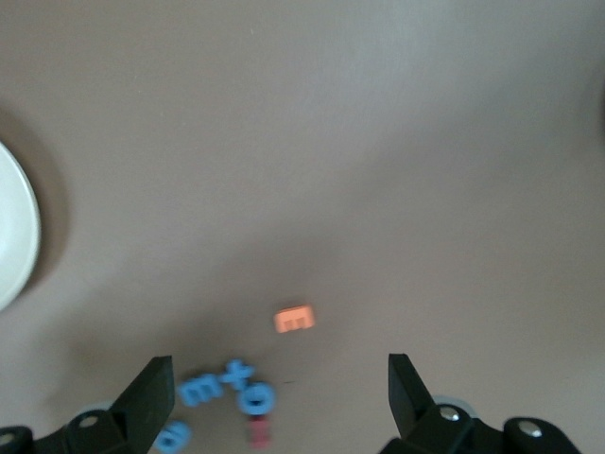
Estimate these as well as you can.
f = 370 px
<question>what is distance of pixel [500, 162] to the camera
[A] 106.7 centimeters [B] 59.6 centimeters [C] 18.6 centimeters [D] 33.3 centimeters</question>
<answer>D</answer>
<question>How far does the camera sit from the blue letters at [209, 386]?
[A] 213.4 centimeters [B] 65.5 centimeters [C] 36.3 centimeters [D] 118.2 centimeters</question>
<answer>C</answer>
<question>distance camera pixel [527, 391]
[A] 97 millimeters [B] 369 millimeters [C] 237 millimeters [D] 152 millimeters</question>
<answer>B</answer>
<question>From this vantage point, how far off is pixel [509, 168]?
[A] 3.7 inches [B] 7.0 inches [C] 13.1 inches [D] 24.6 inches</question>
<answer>C</answer>
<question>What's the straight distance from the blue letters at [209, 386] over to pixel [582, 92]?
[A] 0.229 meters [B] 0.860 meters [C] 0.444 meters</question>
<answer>C</answer>
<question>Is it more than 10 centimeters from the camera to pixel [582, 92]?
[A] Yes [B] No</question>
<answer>A</answer>
